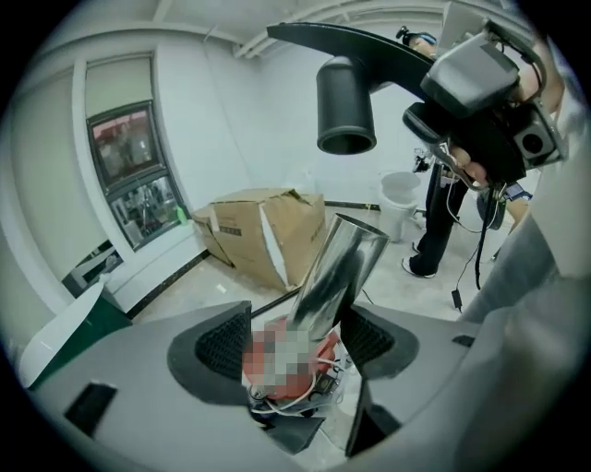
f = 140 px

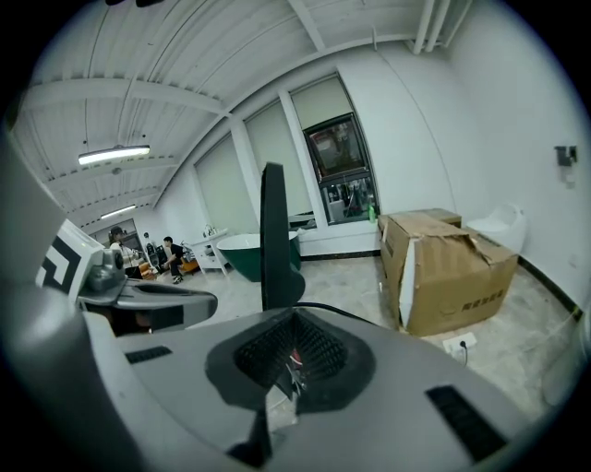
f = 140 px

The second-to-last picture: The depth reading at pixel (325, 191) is 2.0 m.
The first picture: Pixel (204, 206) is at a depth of 1.3 m.
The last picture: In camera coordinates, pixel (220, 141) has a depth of 2.2 m.
